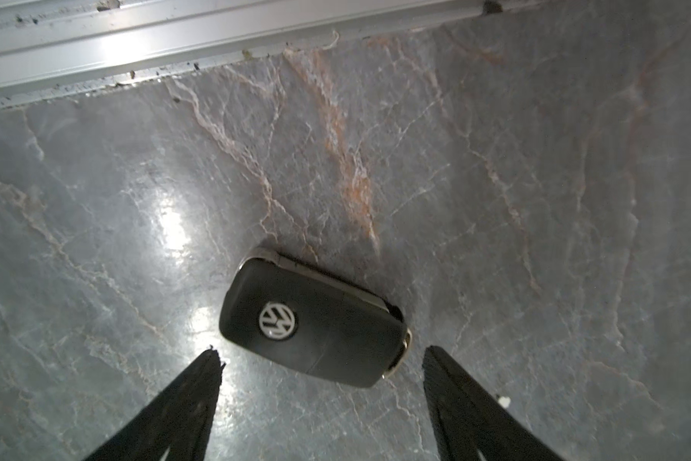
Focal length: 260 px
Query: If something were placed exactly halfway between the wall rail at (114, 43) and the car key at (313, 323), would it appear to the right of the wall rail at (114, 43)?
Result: yes
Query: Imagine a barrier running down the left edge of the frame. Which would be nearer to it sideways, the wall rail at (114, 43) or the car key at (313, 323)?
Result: the wall rail
